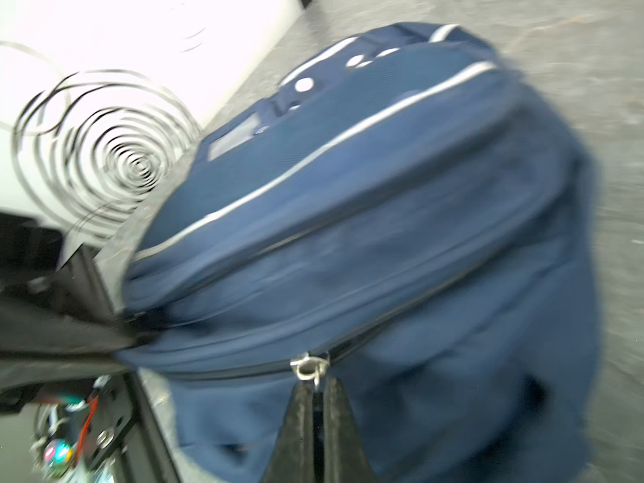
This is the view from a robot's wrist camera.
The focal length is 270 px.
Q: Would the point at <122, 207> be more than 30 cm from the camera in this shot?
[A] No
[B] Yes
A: B
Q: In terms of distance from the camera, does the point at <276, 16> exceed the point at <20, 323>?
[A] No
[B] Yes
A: B
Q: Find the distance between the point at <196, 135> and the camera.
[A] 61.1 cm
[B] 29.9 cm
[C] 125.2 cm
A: A
